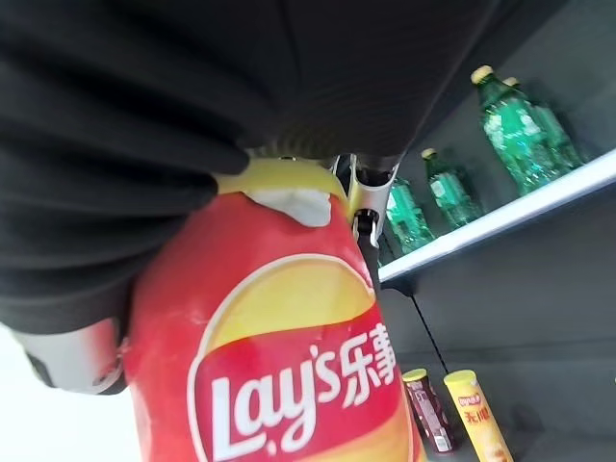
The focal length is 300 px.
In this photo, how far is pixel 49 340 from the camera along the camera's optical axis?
7.0 centimetres

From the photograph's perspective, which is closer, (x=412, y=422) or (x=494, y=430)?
(x=412, y=422)

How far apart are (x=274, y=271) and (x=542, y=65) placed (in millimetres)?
673

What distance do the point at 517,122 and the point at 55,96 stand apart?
614 millimetres

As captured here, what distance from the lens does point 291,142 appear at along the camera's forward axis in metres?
0.077

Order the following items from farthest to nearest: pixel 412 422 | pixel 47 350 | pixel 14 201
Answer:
pixel 412 422 → pixel 47 350 → pixel 14 201

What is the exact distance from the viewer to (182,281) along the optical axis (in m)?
0.072

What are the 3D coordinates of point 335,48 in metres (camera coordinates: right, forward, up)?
(0.007, 0.051, 0.033)

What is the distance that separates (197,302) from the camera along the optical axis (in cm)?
7.2

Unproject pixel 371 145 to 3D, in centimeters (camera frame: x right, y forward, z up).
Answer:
(2.1, 7.9, 2.6)

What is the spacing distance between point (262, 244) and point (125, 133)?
0.037m

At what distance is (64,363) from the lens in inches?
2.97

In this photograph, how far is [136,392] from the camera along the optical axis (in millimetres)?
76

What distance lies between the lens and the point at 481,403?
0.631 m

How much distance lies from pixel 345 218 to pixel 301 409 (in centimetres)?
5.3

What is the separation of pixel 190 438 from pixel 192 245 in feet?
0.137

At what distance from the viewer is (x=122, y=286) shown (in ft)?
0.235

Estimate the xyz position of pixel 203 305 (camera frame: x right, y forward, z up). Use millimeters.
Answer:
(-21, 72, -14)

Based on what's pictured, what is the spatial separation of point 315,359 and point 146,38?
0.074 m

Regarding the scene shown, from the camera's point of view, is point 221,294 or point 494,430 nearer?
point 221,294

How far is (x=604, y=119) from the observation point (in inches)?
17.46

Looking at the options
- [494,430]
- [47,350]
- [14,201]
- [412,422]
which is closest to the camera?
[14,201]

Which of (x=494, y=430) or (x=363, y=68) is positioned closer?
(x=363, y=68)
